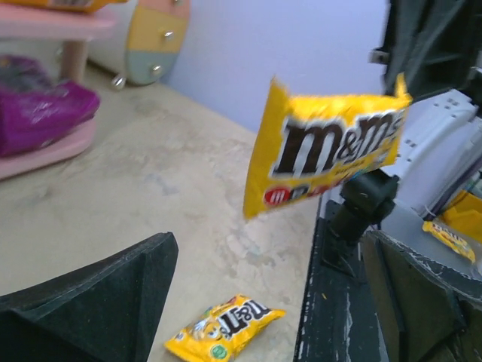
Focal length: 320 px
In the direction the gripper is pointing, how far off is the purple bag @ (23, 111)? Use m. 0.214 metres
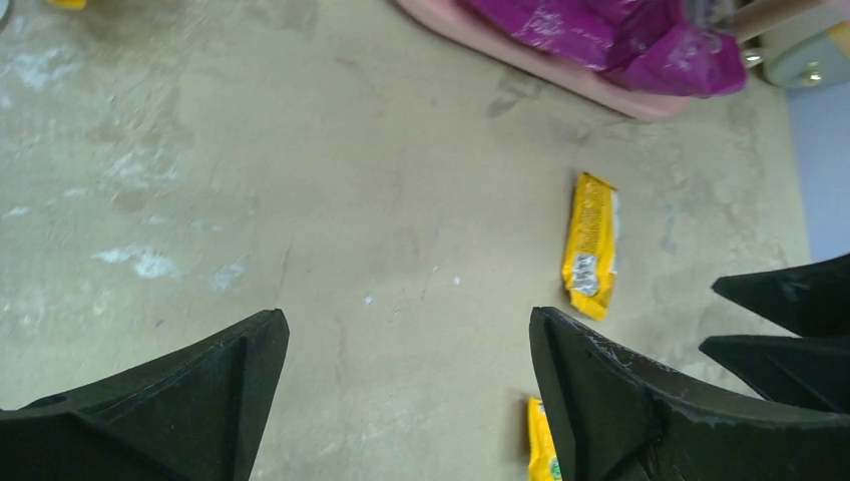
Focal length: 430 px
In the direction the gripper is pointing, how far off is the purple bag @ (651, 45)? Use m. 0.253 metres
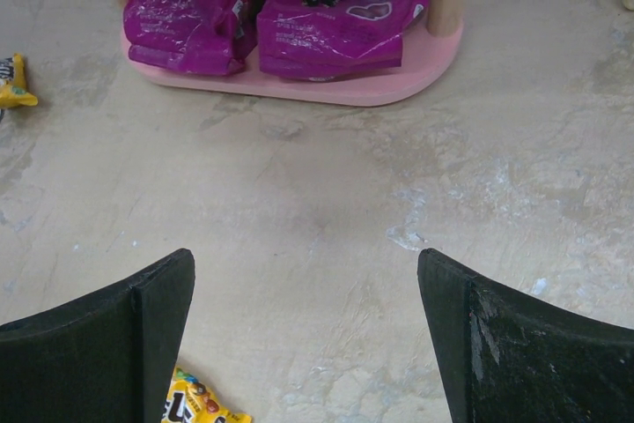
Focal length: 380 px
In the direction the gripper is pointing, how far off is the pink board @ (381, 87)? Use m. 0.238 metres
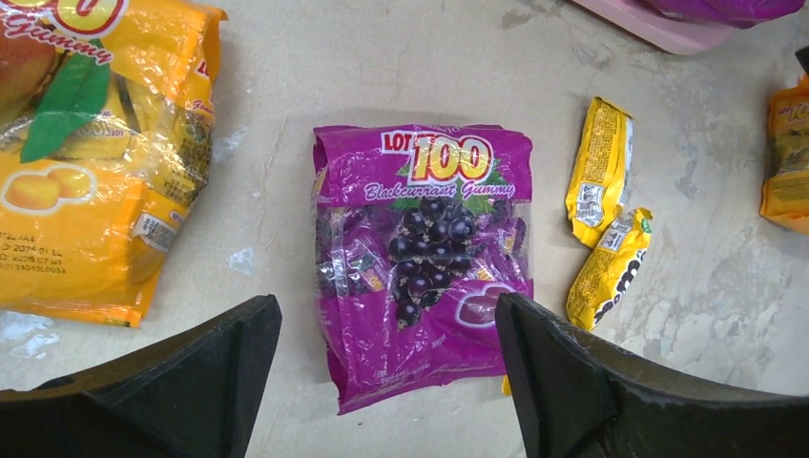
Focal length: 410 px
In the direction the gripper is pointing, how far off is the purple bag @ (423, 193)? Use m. 0.092 metres
